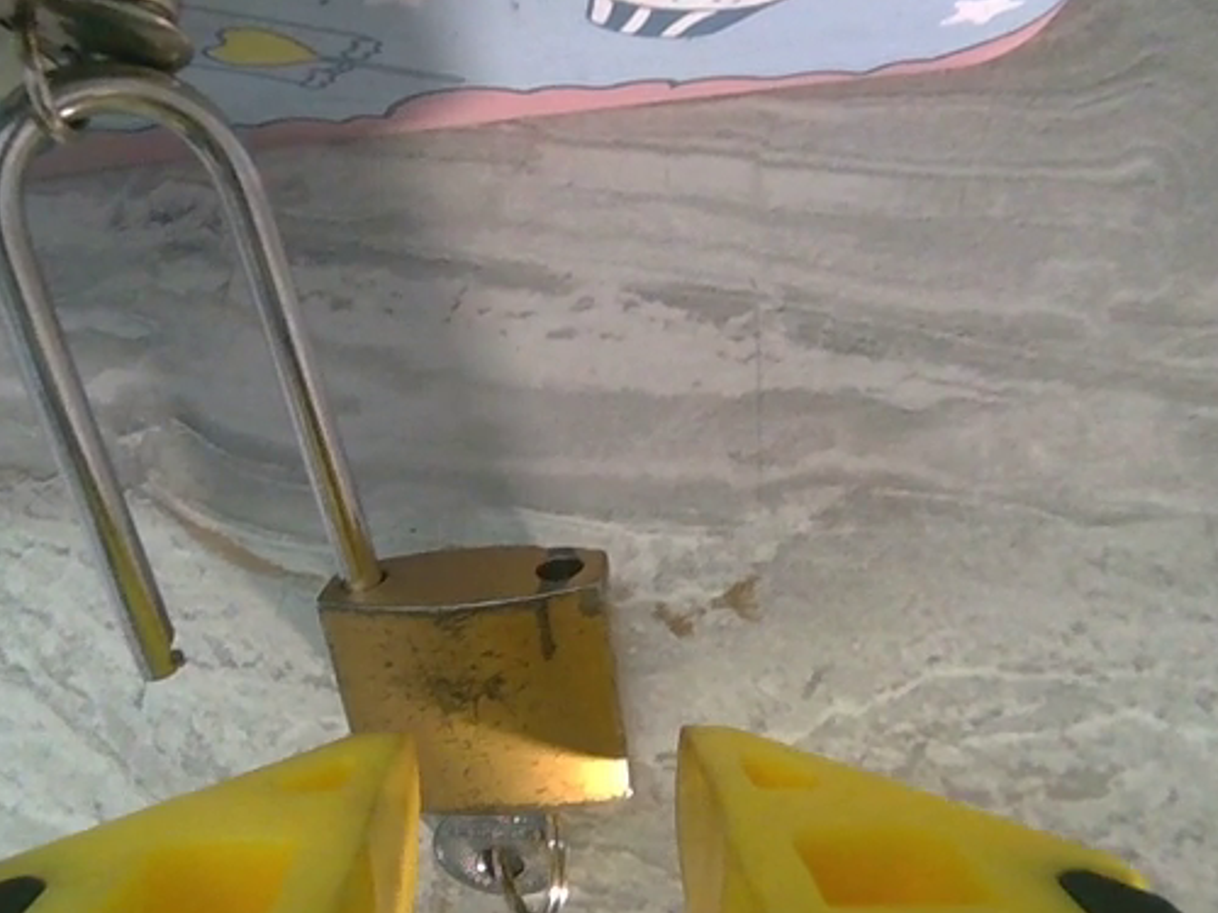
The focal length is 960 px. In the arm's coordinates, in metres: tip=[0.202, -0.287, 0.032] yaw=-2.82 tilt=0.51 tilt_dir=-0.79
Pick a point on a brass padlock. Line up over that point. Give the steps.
Brass padlock: at (473, 673)
Spot straight below the gripper: (549, 770)
Offset right in the picture ≈ -0.006 m
Offset up in the picture ≈ 0.009 m
Picture right, in the arm's axes = (cos(yaw), sin(yaw)) = (cos(-2.82), sin(-2.82)) = (-0.949, -0.316)
Picture up, in the arm's axes = (-sin(yaw), cos(yaw)) = (0.316, -0.949)
Move = offset right × picture right + offset up × picture up = -0.006 × (-0.949, -0.316) + 0.009 × (0.316, -0.949) = (0.009, -0.007) m
Target = tip + move = (0.202, -0.287) + (0.009, -0.007) = (0.211, -0.294) m
Distance to move = √(0.009² + (-0.007)²) = 0.011 m
Lined up to begin with (within 0.02 m)? 0.011 < 0.02, so yes
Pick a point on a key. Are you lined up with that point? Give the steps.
Key: at (505, 850)
Spot straight below the gripper: (549, 770)
Offset right in the picture ≈ -0.006 m
Offset up in the picture ≈ -0.013 m
Picture right, in the arm's axes = (cos(yaw), sin(yaw)) = (cos(-2.82), sin(-2.82)) = (-0.949, -0.316)
Picture up, in the arm's axes = (-sin(yaw), cos(yaw)) = (0.316, -0.949)
Move = offset right × picture right + offset up × picture up = -0.006 × (-0.949, -0.316) + (-0.013) × (0.316, -0.949) = (0.002, 0.014) m
Target = tip + move = (0.202, -0.287) + (0.002, 0.014) = (0.204, -0.273) m
Distance to move = √(0.002² + 0.014²) = 0.014 m
Lined up (within 0.02 m)? 0.014 < 0.02, so yes
